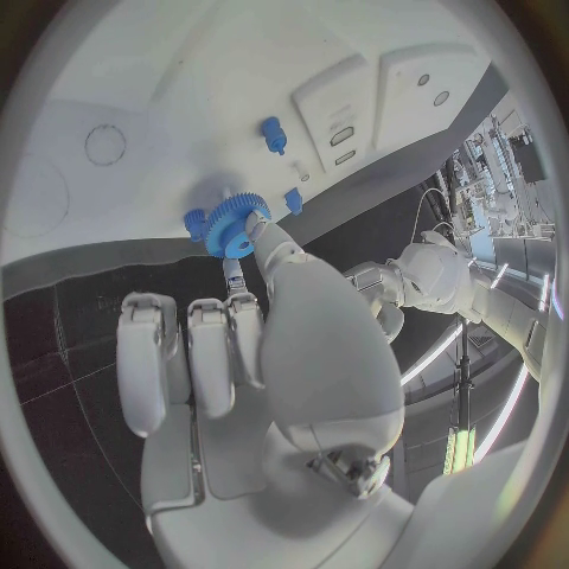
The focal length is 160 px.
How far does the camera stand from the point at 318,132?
0.103 m

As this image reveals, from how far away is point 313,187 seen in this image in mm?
214

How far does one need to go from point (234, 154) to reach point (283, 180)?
0.257 feet

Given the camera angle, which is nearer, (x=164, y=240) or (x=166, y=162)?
(x=166, y=162)

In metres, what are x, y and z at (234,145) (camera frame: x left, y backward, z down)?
(0.032, -0.096, -0.080)

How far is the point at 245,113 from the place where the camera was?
0.248ft

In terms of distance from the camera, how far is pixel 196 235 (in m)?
0.143

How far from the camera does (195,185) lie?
0.365ft

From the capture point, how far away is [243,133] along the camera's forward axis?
89 millimetres

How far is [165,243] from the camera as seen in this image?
0.162 metres

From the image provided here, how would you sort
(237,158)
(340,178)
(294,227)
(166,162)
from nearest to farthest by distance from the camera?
(166,162) → (237,158) → (340,178) → (294,227)

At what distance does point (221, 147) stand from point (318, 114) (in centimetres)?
7.1

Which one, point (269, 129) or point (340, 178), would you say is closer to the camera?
point (269, 129)

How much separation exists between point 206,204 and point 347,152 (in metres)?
0.154

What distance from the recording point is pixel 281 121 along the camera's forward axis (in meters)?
0.092

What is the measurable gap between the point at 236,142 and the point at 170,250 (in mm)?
154

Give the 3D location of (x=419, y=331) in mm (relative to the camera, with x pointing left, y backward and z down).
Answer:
(-1072, -929, 292)

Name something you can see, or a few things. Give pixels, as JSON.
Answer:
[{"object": "board", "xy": [141, 72]}, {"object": "gear", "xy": [232, 222]}]
